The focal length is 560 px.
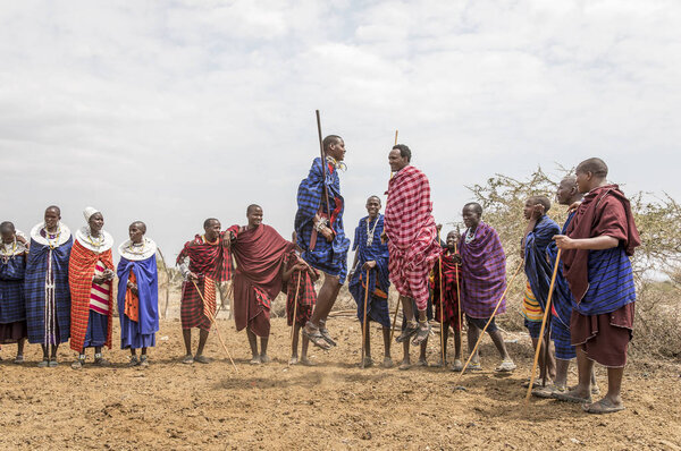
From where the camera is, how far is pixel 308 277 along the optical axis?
786cm

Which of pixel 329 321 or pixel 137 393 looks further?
pixel 329 321

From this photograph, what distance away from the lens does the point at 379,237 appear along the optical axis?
24.4 ft

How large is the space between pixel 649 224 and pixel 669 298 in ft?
3.96

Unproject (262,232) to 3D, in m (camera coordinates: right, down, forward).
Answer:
(-1.11, 0.11, 7.92)

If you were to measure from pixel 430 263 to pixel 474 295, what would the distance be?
1093 millimetres

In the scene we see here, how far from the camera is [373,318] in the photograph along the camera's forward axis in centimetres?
757

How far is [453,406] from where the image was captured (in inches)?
203

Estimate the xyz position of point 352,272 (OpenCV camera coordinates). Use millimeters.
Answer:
(163, 642, 7582)

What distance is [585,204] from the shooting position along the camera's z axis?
4.92 m

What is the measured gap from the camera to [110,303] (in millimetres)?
7918

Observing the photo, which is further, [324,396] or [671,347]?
[671,347]

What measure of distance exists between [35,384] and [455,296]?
525cm

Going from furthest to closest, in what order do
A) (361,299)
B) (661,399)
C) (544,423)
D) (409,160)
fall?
(361,299) → (409,160) → (661,399) → (544,423)

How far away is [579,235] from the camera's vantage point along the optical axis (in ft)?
15.9

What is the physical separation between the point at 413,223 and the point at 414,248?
11.2 inches

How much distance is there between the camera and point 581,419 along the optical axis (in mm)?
4648

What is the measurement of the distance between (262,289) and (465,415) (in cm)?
375

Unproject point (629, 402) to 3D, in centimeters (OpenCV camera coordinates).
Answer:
(271, 166, 521)

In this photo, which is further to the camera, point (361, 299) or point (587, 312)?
point (361, 299)

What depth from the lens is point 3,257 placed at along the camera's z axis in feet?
25.9

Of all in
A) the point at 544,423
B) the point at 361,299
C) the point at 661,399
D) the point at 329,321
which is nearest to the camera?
the point at 544,423

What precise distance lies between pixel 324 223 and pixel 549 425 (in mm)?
3180
